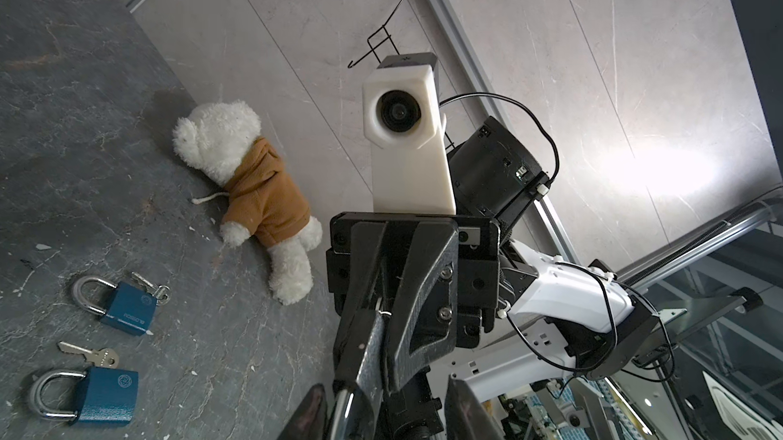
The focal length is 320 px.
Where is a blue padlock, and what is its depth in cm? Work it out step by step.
Pixel: (107, 387)
Edge pixels: (82, 422), (83, 371)
Apparent size = sqrt((83 - 82)^2 + (422 - 371)^2) = 51 px
True size ≈ 3.5 cm
Distance = focal length * true size / apparent size = 320 * 3.5 / 51 = 22.0 cm
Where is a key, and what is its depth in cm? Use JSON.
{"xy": [103, 357], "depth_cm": 25.8}
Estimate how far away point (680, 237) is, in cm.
71.9
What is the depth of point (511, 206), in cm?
25.5
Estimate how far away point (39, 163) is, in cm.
29.3
